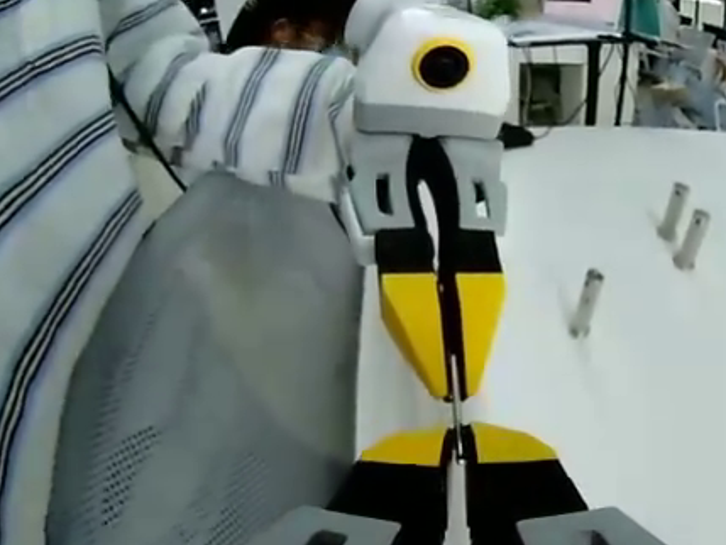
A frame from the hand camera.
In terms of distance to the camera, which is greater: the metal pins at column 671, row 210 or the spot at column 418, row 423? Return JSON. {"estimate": "metal pins at column 671, row 210"}
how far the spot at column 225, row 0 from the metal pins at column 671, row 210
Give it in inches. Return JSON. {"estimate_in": 144.8}
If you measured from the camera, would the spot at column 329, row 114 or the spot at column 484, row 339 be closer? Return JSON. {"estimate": "spot at column 484, row 339"}
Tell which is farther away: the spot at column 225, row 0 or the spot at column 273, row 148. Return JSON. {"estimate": "spot at column 225, row 0"}
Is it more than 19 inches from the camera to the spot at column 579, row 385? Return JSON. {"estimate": false}
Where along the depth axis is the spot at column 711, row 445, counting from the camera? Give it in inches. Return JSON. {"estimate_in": 5.1}
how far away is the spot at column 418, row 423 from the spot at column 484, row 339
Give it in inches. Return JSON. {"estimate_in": 5.2}
